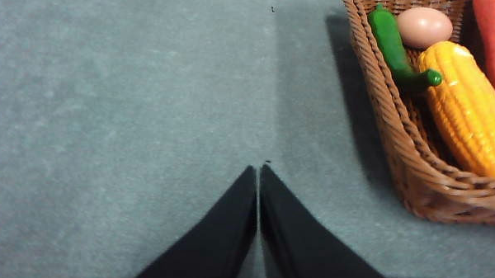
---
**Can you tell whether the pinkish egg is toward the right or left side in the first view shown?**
right

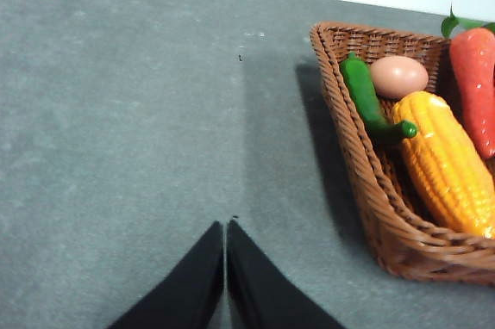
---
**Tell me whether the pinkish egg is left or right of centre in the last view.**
right

